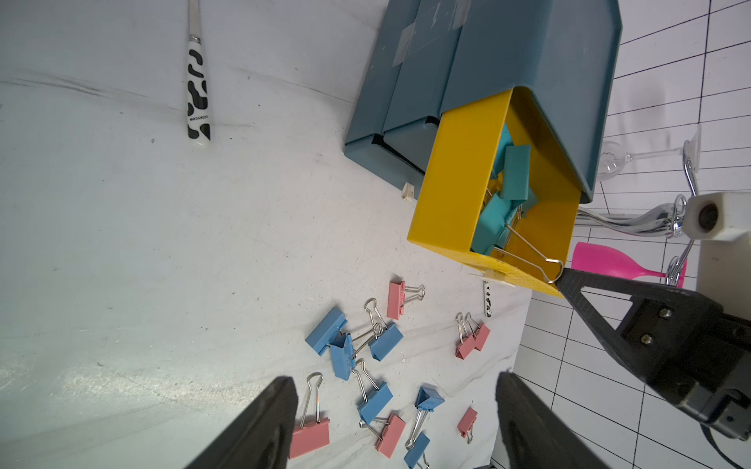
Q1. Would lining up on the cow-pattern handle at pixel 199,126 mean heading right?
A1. nope

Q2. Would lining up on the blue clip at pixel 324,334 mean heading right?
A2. nope

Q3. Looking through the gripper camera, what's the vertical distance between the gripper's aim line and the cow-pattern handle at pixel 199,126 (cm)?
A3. In end-effector coordinates, the vertical delta from the gripper's pointing axis to the cow-pattern handle at pixel 199,126 is 6.5 cm up.

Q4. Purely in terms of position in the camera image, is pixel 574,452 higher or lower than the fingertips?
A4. Pixel 574,452 is lower in the camera image.

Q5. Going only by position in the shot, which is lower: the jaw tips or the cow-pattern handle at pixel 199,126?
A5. In the shot, the jaw tips appear lower than the cow-pattern handle at pixel 199,126.

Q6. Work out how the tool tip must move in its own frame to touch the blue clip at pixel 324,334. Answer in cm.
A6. The fingertips will meet the blue clip at pixel 324,334 after a gripper-frame move of 7.6 cm left, 15.5 cm down and 17.0 cm forward.

